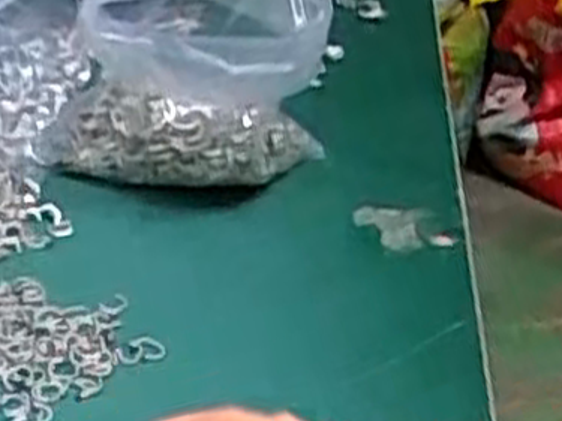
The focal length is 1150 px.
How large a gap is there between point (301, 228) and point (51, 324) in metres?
0.134

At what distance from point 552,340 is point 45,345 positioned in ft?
4.257

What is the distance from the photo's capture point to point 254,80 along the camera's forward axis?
1.614 ft

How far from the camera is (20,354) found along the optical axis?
0.436 metres

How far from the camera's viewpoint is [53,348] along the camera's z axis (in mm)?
441

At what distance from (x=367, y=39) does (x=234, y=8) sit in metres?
0.180

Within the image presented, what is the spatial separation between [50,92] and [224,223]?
0.416 feet

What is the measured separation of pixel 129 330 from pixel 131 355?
0.014 m

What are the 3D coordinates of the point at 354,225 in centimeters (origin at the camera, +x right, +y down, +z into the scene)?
(3.4, 0.7, 54.1)

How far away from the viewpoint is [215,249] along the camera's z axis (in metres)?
0.510

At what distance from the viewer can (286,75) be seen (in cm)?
49.6

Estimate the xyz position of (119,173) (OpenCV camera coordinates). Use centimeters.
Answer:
(-7.6, -1.8, 54.0)

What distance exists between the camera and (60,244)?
19.70 inches

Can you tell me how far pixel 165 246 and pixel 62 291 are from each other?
0.057 meters

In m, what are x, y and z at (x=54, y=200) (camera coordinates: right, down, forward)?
(-0.103, -0.005, 0.520)

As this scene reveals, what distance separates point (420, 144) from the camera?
1.960 feet

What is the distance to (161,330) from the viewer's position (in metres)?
0.464

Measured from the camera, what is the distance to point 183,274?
0.495 metres
